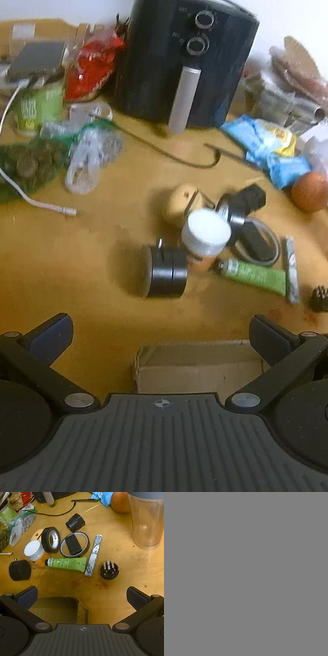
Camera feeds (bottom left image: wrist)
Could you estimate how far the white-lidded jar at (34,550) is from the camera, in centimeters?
Looks like 33.2 centimeters.

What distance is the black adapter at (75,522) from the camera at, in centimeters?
About 38.1 centimeters.

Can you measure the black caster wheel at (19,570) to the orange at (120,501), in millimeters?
Approximately 341 millimeters.

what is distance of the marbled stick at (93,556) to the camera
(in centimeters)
Close to 33.1 centimeters.

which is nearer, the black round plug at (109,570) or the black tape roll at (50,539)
It's the black round plug.

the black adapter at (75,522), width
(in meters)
That'd be about 0.052 meters.

